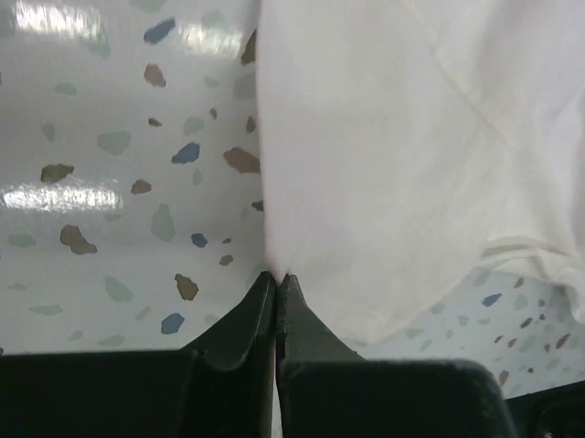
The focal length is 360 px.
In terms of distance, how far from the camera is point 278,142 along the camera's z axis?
0.649ft

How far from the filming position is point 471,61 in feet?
0.714

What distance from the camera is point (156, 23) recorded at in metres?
0.162

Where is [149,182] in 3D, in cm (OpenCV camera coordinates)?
(-7.7, -2.1, 18.4)

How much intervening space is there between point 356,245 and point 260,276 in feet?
0.362

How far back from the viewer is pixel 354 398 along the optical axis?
3.1cm

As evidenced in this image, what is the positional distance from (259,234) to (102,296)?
9.3 centimetres

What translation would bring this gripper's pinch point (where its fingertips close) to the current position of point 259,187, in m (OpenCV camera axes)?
(-0.014, -0.044, 0.055)

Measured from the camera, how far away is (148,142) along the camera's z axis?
178 millimetres

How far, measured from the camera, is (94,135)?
16.9 cm

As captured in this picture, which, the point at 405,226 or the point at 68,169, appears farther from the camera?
the point at 405,226

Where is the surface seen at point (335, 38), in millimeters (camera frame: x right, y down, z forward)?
(20, -98, 188)

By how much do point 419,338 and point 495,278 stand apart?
81 millimetres

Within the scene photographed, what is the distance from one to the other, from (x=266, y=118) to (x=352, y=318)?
0.490 ft

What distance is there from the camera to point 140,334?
211 mm

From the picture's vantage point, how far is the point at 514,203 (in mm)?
265

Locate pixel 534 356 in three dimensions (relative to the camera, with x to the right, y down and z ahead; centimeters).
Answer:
(23.4, 13.4, 35.0)

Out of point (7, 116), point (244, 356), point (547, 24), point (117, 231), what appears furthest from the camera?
point (547, 24)

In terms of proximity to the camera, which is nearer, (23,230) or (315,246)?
(23,230)

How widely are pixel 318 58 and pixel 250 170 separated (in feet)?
0.229

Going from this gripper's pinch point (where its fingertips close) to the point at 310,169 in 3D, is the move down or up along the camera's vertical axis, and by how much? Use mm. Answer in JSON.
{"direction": "up", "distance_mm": 55}

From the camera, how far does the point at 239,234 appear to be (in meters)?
0.210

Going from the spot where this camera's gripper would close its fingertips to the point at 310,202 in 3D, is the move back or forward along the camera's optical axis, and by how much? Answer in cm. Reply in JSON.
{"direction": "forward", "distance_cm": 6.7}

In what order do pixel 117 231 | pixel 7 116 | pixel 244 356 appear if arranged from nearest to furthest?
pixel 244 356 < pixel 7 116 < pixel 117 231

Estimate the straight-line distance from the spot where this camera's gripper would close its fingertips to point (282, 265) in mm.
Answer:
74

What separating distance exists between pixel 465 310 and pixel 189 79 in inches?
10.60

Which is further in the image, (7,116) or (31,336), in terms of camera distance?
(31,336)
